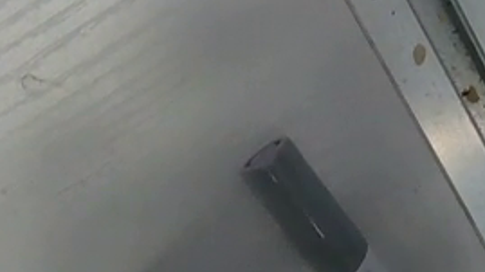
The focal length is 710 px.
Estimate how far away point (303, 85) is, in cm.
14.7
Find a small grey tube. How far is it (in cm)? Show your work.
Position in the image: (280, 177)
Edge pixels: (283, 228), (331, 193)
Span in the image = √((331 − 283)² + (228 − 193)²) = 59 px
Actual span ≈ 1.3 cm
Distance from the camera = focal length × actual span ÷ span in the image = 710 × 1.3 ÷ 59 = 15.6 cm
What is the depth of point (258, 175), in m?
0.15
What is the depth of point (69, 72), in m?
0.14
